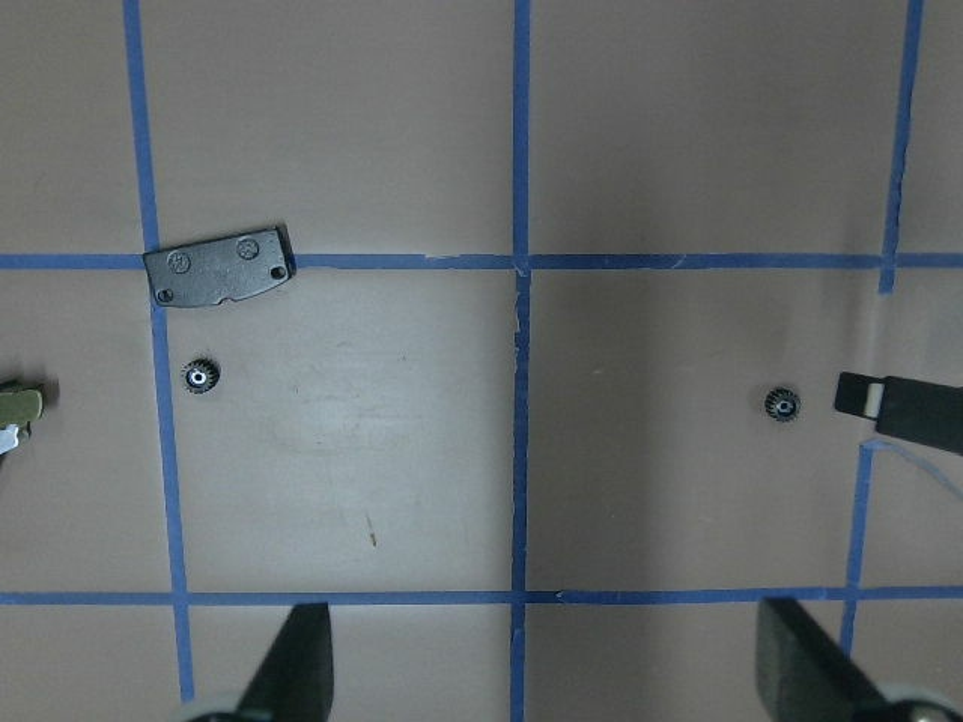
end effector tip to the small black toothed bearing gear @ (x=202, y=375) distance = 36.4 cm
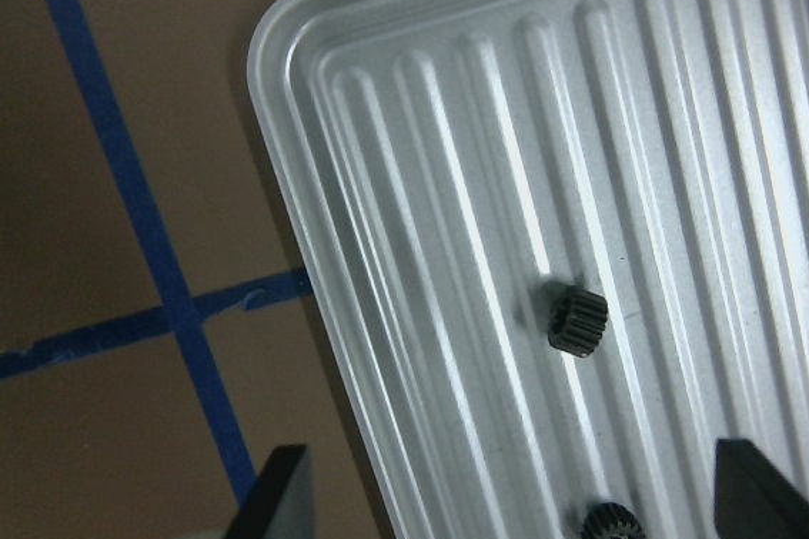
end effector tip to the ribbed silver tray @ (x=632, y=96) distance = 12.3 cm
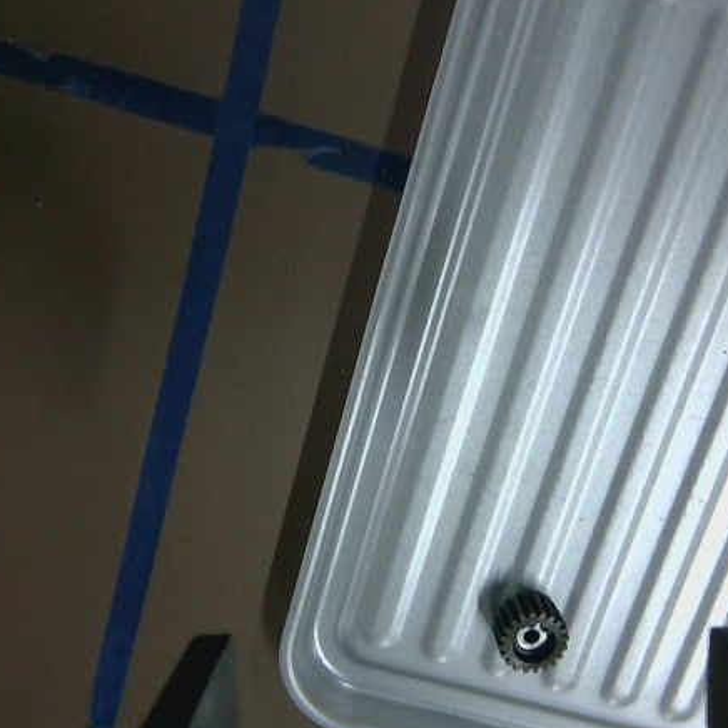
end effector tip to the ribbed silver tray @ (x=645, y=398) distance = 10.2 cm
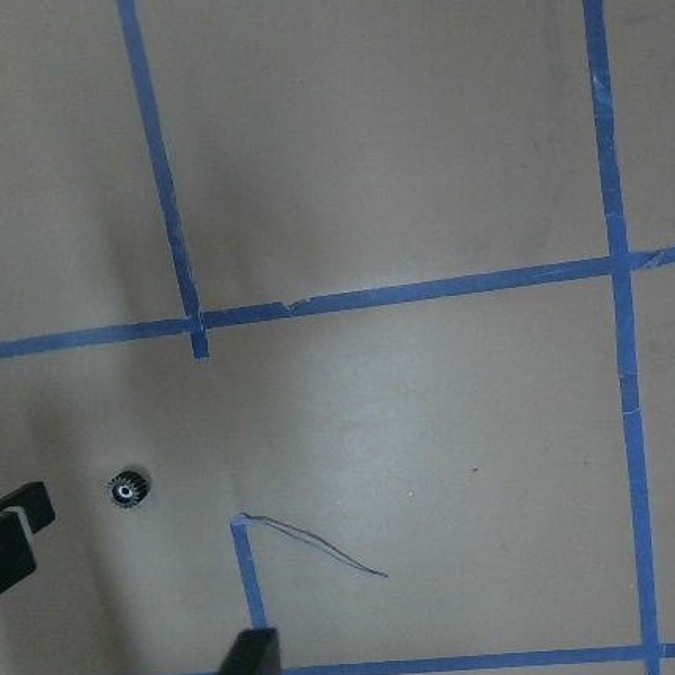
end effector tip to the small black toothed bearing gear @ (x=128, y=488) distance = 36.1 cm
